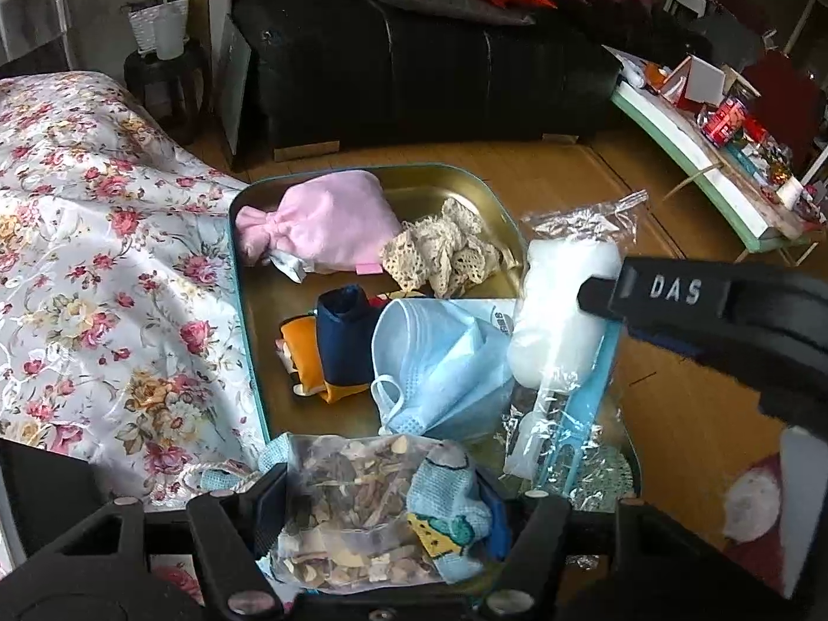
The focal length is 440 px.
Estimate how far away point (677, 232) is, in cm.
99.4
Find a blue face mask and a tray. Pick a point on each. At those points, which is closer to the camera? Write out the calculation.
Blue face mask: pixel (442, 381), depth ≈ 18.7 cm
Tray: pixel (416, 190), depth ≈ 32.9 cm
Comparison: 18.7 < 32.9
Closer: blue face mask
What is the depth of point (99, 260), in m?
0.250
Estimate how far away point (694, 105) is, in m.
0.810
